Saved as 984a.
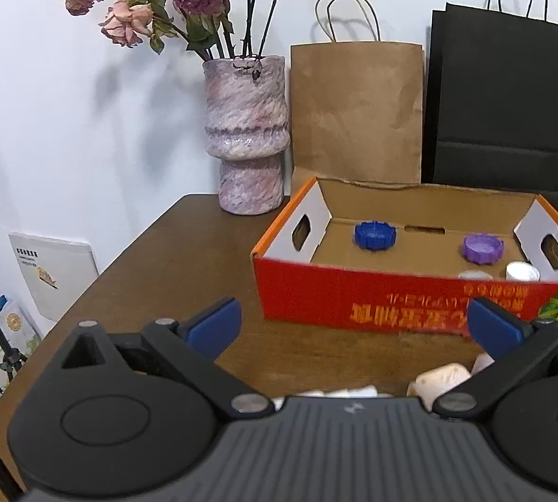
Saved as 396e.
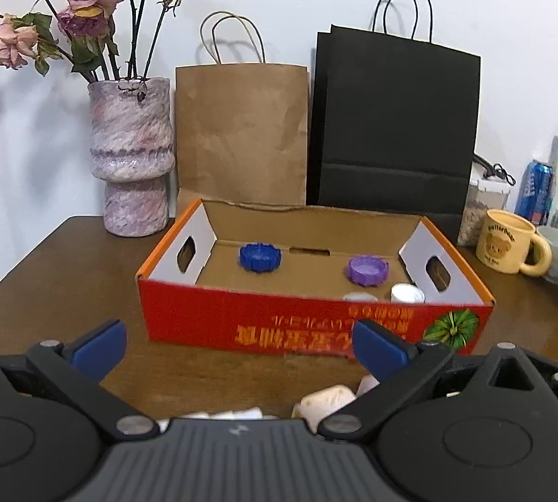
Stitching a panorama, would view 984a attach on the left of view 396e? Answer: yes
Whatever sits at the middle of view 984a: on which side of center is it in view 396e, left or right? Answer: left
